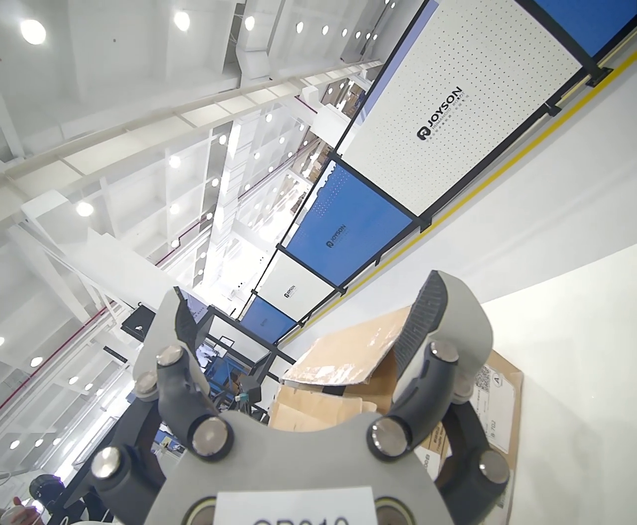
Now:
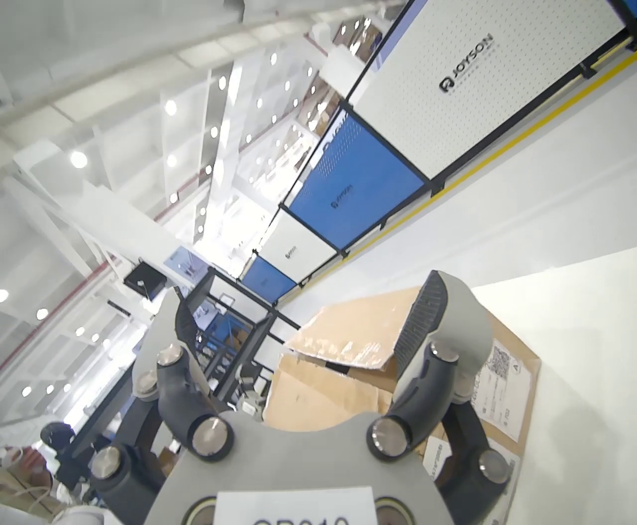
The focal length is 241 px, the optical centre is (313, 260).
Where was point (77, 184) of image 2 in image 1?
[82, 232]
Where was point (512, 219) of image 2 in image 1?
[500, 248]
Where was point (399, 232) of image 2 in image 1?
[393, 267]
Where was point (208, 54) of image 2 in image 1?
[210, 115]
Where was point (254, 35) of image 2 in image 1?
[251, 98]
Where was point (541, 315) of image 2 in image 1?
[520, 331]
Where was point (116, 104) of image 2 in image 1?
[123, 159]
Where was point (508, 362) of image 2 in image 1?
[489, 375]
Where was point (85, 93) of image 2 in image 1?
[94, 149]
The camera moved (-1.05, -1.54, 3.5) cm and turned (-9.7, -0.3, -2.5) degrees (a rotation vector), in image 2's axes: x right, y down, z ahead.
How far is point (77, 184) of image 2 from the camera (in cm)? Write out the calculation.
Match in image 1: (82, 232)
Lens distortion: too large to triangulate
Depth by eye ~ 333.6 cm
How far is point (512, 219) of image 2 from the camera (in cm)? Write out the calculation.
Match in image 1: (500, 248)
Lens distortion: too large to triangulate
Depth by eye ~ 124.5 cm
